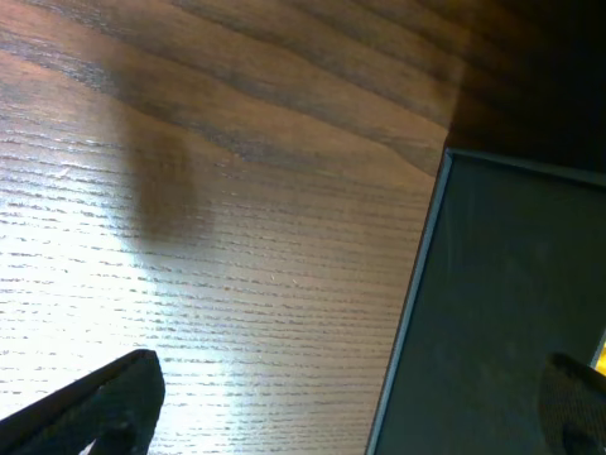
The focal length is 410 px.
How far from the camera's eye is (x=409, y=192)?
0.510 feet

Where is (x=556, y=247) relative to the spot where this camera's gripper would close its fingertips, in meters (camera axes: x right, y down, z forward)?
(0.062, -0.028, 0.014)

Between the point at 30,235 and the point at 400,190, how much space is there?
122 mm

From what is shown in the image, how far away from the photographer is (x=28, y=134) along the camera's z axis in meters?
0.123

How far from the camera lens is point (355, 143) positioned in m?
0.145

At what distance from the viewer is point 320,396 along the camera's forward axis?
0.175 meters

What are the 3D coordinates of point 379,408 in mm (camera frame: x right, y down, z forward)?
(35, 83, 184)

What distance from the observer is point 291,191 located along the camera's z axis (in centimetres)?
14.5

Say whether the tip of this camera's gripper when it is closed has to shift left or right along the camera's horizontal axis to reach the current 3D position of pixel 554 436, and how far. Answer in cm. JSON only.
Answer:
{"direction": "right", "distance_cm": 4.5}

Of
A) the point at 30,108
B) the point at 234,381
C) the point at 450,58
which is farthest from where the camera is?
the point at 234,381

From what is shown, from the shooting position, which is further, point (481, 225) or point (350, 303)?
point (350, 303)

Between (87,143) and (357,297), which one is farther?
(357,297)

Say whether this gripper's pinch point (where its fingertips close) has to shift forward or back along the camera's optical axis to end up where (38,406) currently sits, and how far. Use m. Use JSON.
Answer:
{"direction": "back", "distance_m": 0.024}

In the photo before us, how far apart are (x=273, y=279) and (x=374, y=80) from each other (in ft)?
0.261

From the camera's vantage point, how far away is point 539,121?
159mm

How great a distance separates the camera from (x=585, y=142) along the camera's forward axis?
0.167m

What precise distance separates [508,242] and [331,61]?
8.2 centimetres

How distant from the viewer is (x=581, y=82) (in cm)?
15.8

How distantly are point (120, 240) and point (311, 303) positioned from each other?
0.070 metres

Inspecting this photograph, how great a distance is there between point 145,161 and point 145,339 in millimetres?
62

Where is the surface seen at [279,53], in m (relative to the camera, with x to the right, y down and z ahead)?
(-0.007, -0.055, 0.130)

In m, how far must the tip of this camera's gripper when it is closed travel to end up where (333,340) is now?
0.074

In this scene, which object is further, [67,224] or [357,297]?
[357,297]

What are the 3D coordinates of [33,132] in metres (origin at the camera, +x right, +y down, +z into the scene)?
(-0.075, -0.027, 0.123)

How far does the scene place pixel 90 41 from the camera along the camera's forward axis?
119mm

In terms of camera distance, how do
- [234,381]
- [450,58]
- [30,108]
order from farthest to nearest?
1. [234,381]
2. [450,58]
3. [30,108]

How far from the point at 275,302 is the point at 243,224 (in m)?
0.033
